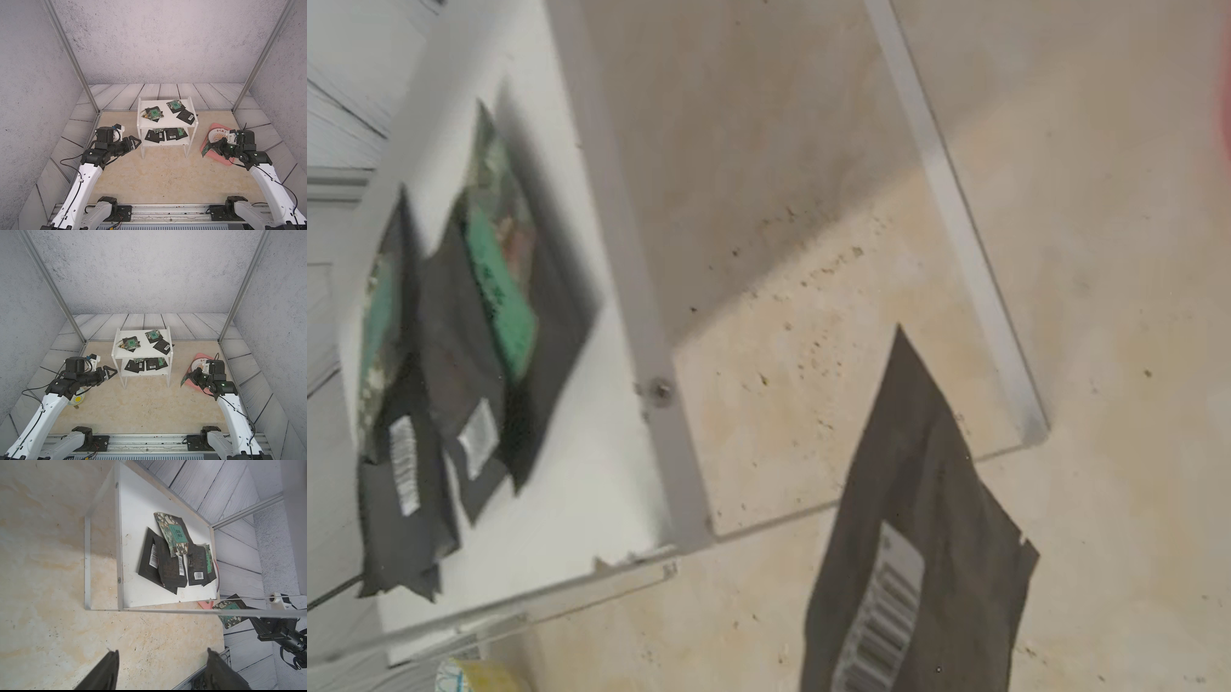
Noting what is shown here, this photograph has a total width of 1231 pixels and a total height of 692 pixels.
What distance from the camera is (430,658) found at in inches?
32.41

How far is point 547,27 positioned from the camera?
0.226 m

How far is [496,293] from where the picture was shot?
0.252 meters

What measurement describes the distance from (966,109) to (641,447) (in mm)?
187

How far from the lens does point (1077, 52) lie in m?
0.271

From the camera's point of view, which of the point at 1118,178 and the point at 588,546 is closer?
the point at 588,546

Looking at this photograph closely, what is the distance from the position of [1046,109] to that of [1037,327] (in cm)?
7.4

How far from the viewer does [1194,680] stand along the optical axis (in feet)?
0.865

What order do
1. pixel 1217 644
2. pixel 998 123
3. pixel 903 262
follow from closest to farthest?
pixel 1217 644 → pixel 998 123 → pixel 903 262

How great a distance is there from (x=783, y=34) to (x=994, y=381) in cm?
19.0

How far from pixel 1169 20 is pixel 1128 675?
0.664 feet

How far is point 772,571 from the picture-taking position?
436 millimetres

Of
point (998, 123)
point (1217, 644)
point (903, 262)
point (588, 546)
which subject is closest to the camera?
point (588, 546)

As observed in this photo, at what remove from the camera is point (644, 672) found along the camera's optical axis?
55.8 cm

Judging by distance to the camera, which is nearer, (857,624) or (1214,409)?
(857,624)

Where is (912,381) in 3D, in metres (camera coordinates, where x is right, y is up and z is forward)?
(0.019, -0.004, 0.109)

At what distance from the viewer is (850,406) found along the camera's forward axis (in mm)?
379

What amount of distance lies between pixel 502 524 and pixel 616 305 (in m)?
0.110

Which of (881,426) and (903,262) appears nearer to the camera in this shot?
(881,426)

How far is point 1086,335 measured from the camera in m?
0.280

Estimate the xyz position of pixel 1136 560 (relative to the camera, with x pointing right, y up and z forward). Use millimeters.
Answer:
(124, -66, 274)

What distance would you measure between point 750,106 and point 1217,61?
234 mm

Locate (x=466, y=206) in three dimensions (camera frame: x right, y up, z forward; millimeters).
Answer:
(-95, 42, 260)
